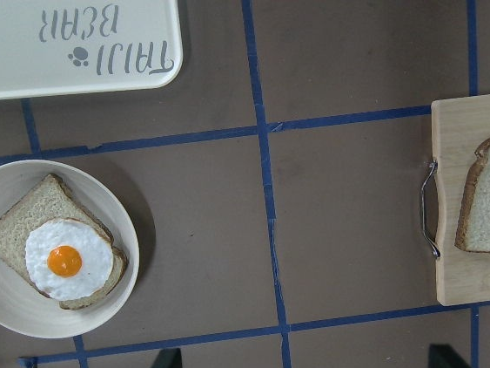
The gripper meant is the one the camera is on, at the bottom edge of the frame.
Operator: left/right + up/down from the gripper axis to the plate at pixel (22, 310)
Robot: 30.0 cm left, 9.1 cm down.
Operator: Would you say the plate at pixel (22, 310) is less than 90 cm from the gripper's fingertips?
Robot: Yes.
